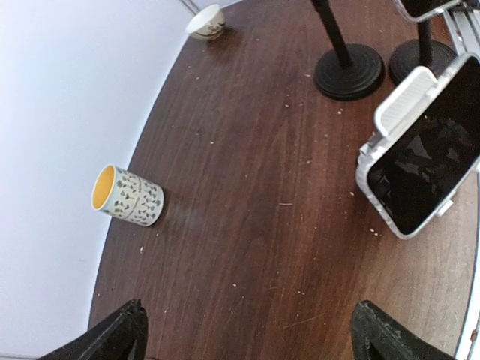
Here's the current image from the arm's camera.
(1) From the camera's viewpoint, on which side of the dark phone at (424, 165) is the mug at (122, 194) located: left or right?
Solution: Left
(2) Sliding the stand at (424, 52) straight sideways out of the frame, which way is the shorter trip, right or left?
Solution: Right
(3) From the viewpoint of someone standing in front of the camera but facing away from the lens, on which side, left or right, does the mug sit relative to the dark phone?
Solution: Left
(4) If a hook dragged the stand at (424, 52) horizontally until it reached the nearer side edge of the picture, would it move right or left?
Solution: Right
(5) When rendering a z-buffer whose values increase with distance from the camera, which has the larger value, the dark phone or the mug?
Solution: The mug
